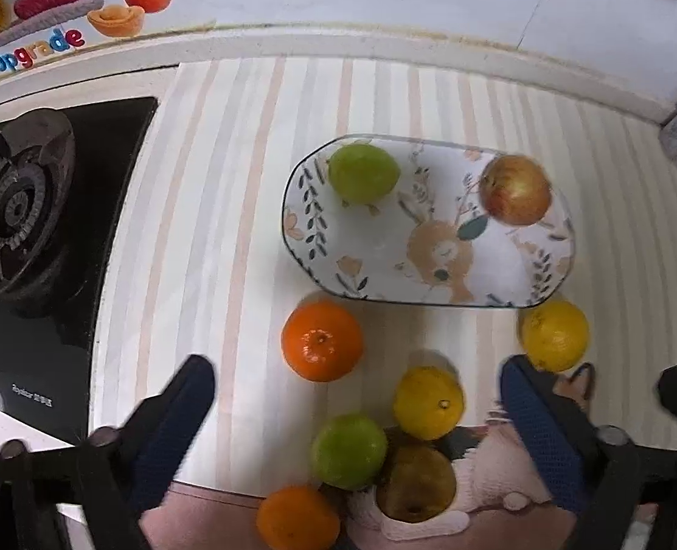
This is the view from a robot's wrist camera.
How far is the large yellow lemon @ 554,334 from me, looking through this camera in cm? A rough figure will do.
Answer:
26 centimetres or so.
Is the dull brown-yellow pear @ 417,483 in front of the round green fruit @ 362,173, as seen from the camera?
Answer:
yes
How far does the striped countertop @ 207,228 sit from the round green fruit @ 362,173 in cm? A rough figure will do.
Answer:
The distance is about 16 centimetres.
How far back from the lens is the red-yellow apple @ 516,190 in cm? A rough figure will do.
Answer:
About 29 centimetres from the camera.
Looking at this photo, would you say the striped countertop @ 207,228 is nearer to the camera than the bright orange @ 321,341?
Answer:
no
